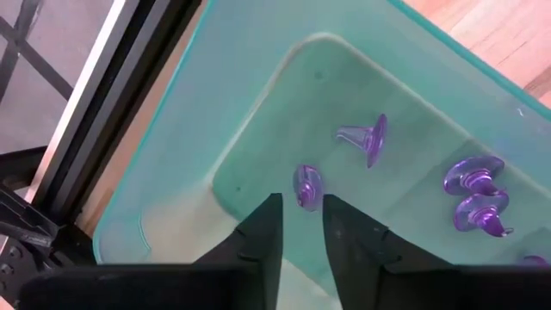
By how much should the gripper move forward to bring its tips level with the teal bin at (x=297, y=68)? (Unit: meters) Round it. Format: JSON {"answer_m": 0.04}
By how much should the gripper move forward to bring its tips level with the small purple trinket at (x=366, y=137)? (Unit: meters) Round it. Format: JSON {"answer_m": 0.03}
Is the purple oval trinket at (x=469, y=176) rightward of where the gripper currently is? Format: JSON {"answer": true}
The small purple trinket at (x=366, y=137) left of the gripper? Format: JSON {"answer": false}
The small purple trinket at (x=366, y=137): how far above or below the gripper axis, as the wrist camera sees it? (Unit: meters) Round it. Format: JSON Positive means down. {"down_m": -0.02}
